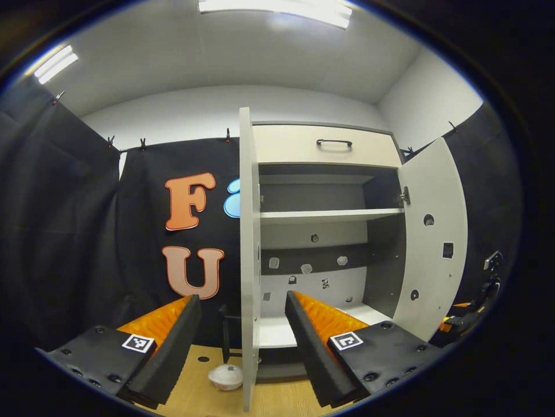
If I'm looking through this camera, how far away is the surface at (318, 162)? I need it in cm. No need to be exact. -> Approximately 53 centimeters.
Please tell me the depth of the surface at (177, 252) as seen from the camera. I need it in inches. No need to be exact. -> The camera is 31 inches from the surface at (177, 252).
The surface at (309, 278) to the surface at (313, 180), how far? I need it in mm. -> It's about 450 millimeters.
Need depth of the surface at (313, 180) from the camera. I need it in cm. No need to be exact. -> About 74 centimeters.
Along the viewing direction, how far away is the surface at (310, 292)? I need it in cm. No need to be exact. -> The depth is 69 centimeters.
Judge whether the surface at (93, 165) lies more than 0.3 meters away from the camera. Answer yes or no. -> Yes.
